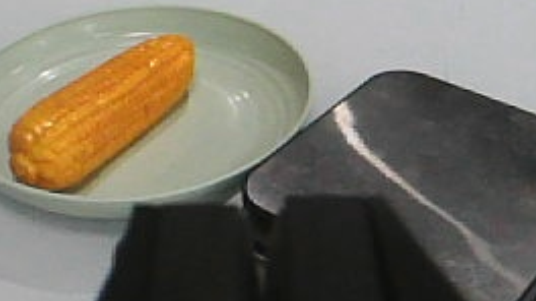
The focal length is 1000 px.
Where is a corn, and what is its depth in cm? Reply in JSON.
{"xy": [74, 129], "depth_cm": 49.7}
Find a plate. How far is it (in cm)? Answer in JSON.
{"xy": [246, 106], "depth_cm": 57.1}
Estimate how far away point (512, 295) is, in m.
0.389
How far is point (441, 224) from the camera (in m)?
0.428
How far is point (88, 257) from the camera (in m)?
0.475
